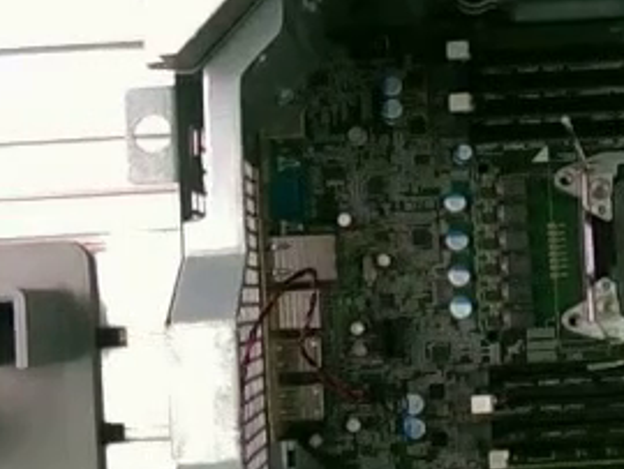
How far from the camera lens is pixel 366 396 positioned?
0.357m

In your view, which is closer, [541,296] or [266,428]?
[266,428]

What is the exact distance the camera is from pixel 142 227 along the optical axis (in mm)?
396

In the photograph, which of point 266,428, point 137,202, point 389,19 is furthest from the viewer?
point 137,202

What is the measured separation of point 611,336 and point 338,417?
0.111m

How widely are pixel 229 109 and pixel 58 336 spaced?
0.183 meters

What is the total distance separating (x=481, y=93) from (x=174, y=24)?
16.3 centimetres

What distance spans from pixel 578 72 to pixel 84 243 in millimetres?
215

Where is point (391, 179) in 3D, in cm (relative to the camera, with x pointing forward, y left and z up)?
(36.3, -3.2, 2.2)

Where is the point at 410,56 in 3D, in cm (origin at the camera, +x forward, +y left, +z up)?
(36.3, -3.9, 7.0)

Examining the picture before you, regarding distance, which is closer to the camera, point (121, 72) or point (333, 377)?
point (333, 377)

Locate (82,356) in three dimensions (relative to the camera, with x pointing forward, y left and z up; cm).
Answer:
(39.0, 9.3, -5.0)

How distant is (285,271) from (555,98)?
12.6 centimetres

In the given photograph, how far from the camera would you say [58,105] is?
40.3cm

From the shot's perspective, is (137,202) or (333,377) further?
(137,202)

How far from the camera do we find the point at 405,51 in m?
0.364

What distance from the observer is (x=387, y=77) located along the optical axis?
36.5 centimetres

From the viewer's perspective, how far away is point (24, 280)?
0.394 m

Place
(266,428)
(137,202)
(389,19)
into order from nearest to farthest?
(266,428), (389,19), (137,202)

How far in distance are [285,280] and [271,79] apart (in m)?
0.094

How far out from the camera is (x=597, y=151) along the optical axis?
0.353 metres

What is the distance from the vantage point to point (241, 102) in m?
0.236

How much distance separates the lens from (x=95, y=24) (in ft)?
1.323
